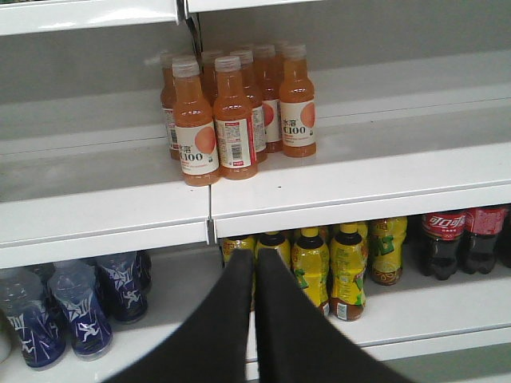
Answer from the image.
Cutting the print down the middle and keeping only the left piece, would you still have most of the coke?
no
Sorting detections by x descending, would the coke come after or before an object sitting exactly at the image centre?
before
